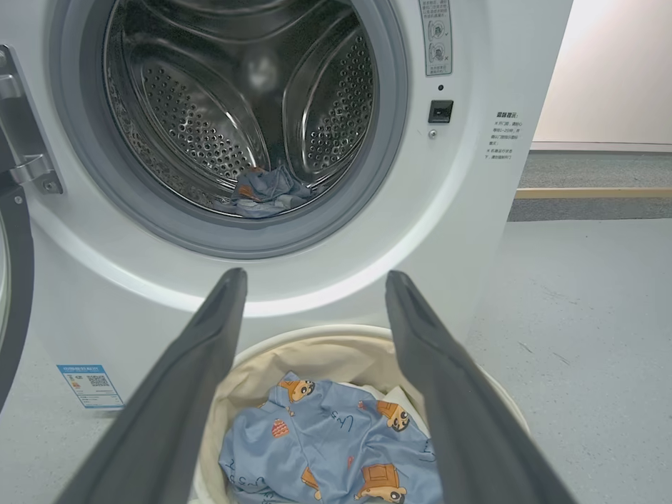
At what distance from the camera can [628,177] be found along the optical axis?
48.72 inches

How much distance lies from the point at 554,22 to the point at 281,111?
0.457m

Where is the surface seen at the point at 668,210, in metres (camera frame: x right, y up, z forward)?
(1.161, 0.143, 1.206)

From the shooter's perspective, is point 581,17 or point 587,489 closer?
point 587,489

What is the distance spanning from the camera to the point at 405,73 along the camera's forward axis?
32.1 cm

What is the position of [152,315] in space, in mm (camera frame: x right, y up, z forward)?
(-230, -79, 436)

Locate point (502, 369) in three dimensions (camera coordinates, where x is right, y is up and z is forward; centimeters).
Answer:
(31.7, -22.5, 68.3)

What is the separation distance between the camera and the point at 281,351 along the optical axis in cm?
45.5

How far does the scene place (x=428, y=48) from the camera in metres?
0.312

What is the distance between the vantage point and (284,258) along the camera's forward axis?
0.433m

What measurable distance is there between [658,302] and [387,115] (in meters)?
0.934

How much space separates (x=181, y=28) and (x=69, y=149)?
364 millimetres

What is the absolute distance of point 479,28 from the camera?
29.6 cm

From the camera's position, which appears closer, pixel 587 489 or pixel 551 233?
pixel 587 489

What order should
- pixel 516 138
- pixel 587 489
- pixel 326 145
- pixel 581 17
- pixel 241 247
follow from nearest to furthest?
pixel 516 138, pixel 241 247, pixel 587 489, pixel 326 145, pixel 581 17

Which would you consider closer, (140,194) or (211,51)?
(140,194)

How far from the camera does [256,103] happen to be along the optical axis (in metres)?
0.636

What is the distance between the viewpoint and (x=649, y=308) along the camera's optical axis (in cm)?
83.4

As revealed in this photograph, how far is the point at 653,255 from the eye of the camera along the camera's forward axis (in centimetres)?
102.2

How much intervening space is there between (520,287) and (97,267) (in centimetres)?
89.6

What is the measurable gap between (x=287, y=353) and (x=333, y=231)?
173 mm

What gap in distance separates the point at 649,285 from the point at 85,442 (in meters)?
1.282

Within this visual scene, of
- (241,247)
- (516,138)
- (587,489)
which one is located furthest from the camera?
(587,489)
